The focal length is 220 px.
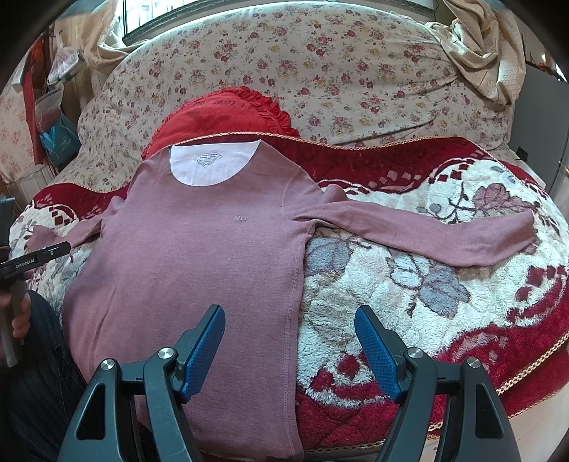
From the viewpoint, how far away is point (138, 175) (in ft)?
1.272

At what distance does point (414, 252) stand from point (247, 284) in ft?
0.736

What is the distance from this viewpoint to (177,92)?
1.533 feet

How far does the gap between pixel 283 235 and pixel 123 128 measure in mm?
752

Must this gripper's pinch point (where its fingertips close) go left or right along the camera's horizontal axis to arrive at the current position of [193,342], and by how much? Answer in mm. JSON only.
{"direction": "left", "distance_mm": 37}

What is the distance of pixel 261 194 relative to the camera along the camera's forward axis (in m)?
0.369

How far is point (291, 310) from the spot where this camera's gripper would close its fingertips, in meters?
0.093

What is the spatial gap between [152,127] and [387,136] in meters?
0.684

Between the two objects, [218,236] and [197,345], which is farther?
[218,236]

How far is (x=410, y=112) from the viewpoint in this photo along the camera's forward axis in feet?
1.367

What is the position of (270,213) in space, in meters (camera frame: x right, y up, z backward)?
(-0.024, 0.061, -0.338)

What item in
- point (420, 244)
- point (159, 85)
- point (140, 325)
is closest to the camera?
point (140, 325)

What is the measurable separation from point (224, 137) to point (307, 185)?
0.200 meters

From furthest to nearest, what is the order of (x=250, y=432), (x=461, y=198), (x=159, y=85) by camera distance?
(x=159, y=85) > (x=461, y=198) > (x=250, y=432)

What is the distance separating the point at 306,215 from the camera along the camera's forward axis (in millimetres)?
309

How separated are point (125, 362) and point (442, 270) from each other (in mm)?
422

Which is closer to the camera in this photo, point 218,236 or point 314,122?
point 218,236

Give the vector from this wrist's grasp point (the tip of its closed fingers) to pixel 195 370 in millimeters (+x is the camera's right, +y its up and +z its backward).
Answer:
(-34, -6, 63)

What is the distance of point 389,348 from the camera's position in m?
0.073

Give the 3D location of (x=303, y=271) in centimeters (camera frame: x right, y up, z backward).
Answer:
(1.9, -2.3, -25.2)

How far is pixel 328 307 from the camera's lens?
0.224m

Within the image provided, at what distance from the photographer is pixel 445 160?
375mm

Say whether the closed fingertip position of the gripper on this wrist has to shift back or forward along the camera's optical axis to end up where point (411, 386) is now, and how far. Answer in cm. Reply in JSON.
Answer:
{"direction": "back", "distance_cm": 7.6}

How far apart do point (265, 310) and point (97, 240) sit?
35.5cm

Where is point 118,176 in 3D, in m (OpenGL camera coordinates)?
(-0.591, 0.266, -0.573)

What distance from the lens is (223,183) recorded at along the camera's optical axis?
368 millimetres

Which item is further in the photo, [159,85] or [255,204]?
[159,85]
